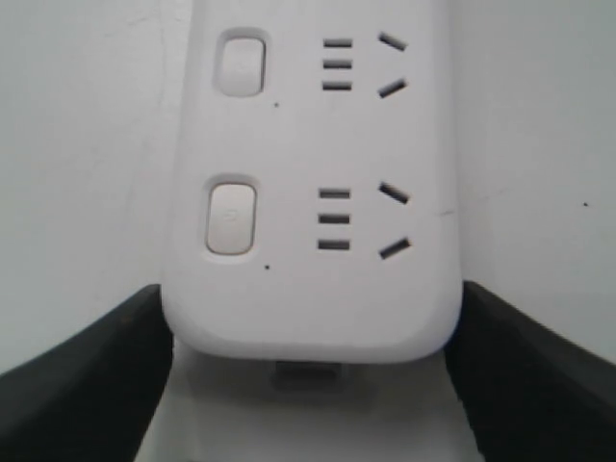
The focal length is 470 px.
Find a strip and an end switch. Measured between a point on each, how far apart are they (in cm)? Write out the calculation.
Strip: at (309, 144), depth ≈ 10.5 cm
End switch: at (231, 216), depth ≈ 10.2 cm
Offset across the image ≈ 2.3 cm
Depth offset = 10.5 − 10.2 = 0.3 cm
Total distance = √(offset across the image² + depth offset²) = √(2.3² + 0.3²) = 2.3 cm
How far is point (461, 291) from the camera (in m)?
0.10
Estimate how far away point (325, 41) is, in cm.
11.4
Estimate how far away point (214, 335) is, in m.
0.10
